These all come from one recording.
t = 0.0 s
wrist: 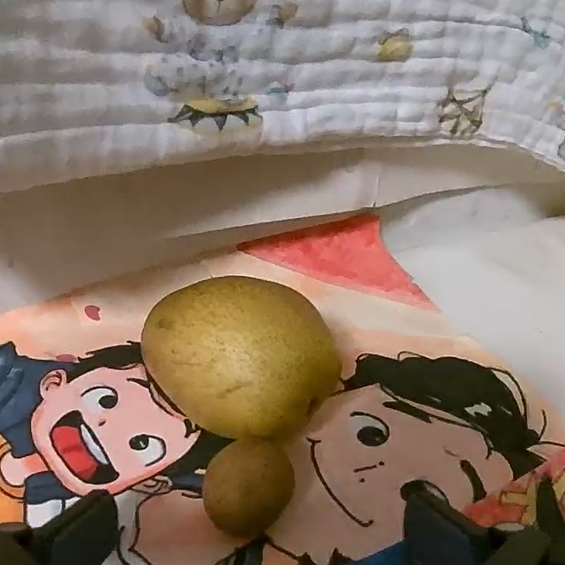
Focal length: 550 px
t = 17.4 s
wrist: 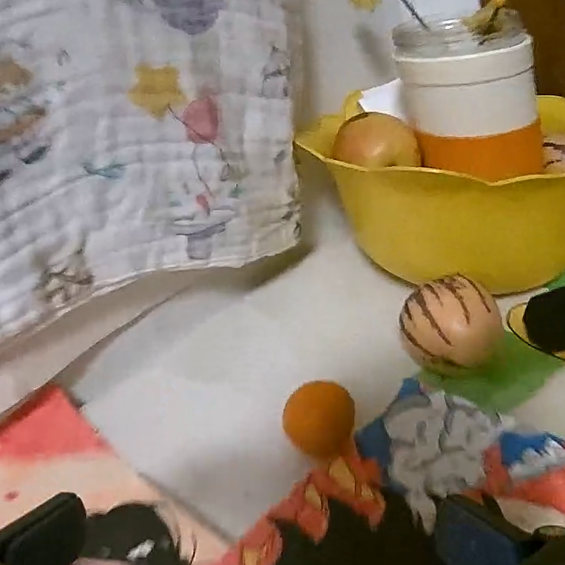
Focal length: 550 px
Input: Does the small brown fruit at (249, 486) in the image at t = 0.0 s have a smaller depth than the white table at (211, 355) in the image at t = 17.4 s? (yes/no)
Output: Yes.
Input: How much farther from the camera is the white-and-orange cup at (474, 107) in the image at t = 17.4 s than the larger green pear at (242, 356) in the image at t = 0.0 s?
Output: 9.4 cm.
